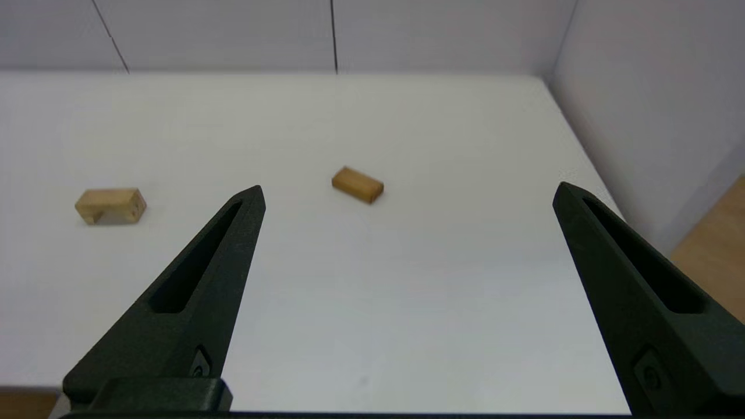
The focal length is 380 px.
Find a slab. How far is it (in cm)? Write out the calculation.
Pixel: (357, 185)
Endpoints: (335, 174), (379, 195)
Span in pixels = sqrt((379 - 335)^2 + (195 - 174)^2) = 49 px
Physical span ≈ 6.1 cm
Depth = focal length * physical span / span in pixels = 380 * 6.1 / 49 = 47.3 cm
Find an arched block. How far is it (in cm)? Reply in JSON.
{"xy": [110, 205], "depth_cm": 41.0}
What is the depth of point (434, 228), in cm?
41.5
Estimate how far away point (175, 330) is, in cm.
7.1
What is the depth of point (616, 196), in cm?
49.1
